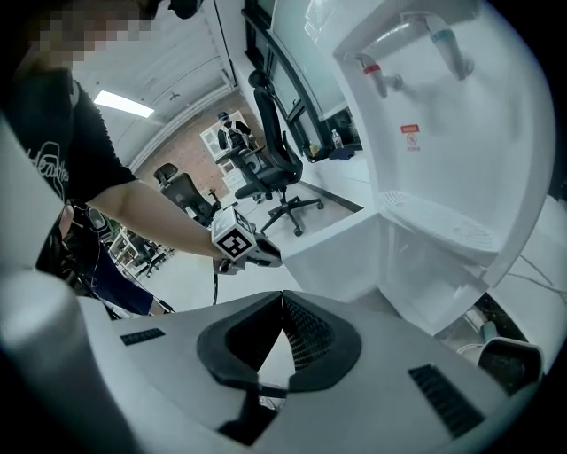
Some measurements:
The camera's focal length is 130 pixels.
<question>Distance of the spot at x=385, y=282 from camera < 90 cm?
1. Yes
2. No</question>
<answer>1.</answer>
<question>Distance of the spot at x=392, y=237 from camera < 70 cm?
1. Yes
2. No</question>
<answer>1.</answer>
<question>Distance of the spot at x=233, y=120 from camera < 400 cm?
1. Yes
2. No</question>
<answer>1.</answer>
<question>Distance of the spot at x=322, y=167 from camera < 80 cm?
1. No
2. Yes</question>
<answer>1.</answer>
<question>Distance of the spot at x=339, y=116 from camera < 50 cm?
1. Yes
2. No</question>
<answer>2.</answer>
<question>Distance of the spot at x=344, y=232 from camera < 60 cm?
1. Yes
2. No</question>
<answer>1.</answer>
